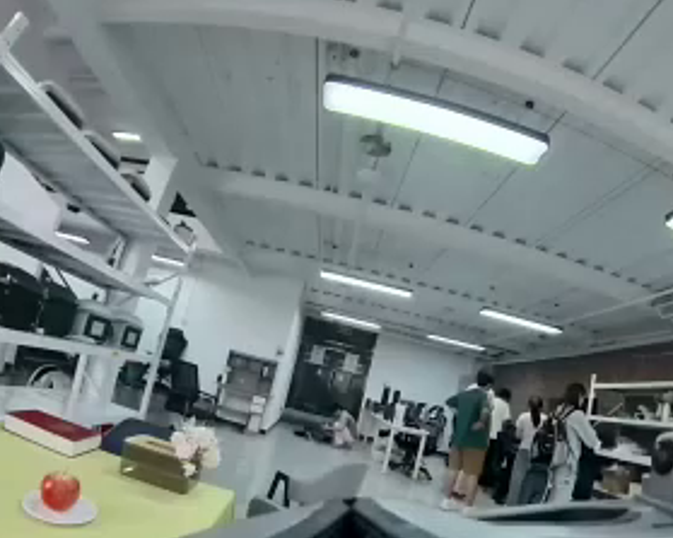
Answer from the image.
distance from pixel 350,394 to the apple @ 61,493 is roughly 4.81 meters
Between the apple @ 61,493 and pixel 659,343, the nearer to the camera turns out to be the apple @ 61,493.
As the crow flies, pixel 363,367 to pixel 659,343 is 3.90 meters.
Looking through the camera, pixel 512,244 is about 3.38 meters away.
